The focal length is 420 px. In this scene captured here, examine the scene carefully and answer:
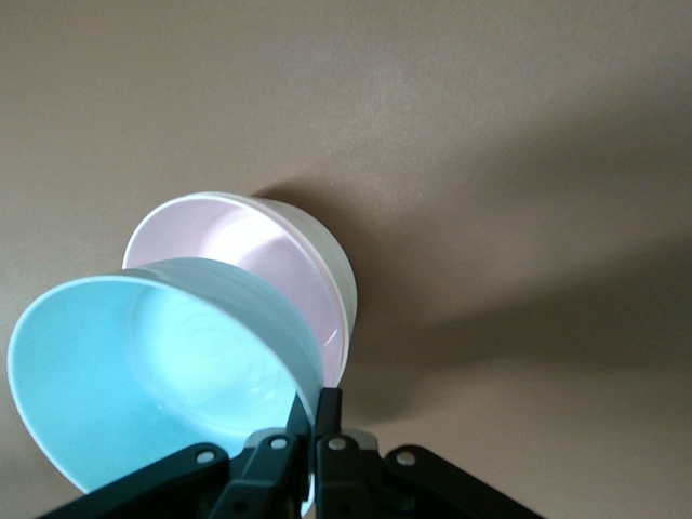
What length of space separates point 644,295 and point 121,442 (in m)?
0.226

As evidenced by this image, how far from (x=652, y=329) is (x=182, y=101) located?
10.04 inches

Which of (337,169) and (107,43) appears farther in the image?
(107,43)

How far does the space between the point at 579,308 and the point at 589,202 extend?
0.047 m

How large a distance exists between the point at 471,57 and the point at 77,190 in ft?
0.838

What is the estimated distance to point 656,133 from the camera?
0.158 metres

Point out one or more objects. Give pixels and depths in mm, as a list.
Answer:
- white bowl (337, 273): 194 mm

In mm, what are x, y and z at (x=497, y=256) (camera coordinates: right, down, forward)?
(68, -2, 192)

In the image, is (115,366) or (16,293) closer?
(115,366)

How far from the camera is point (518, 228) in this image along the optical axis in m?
0.185

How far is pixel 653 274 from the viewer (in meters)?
0.171

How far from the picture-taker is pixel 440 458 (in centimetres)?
11.0

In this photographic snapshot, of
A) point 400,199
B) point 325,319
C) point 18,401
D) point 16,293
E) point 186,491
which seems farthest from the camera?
point 16,293

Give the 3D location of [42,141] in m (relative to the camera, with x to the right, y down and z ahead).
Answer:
(-0.202, -0.079, 0.273)

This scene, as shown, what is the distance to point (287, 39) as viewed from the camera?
19.8 centimetres

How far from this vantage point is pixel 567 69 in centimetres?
16.2

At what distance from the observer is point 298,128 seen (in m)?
0.208

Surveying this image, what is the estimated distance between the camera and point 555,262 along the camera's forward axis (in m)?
0.183
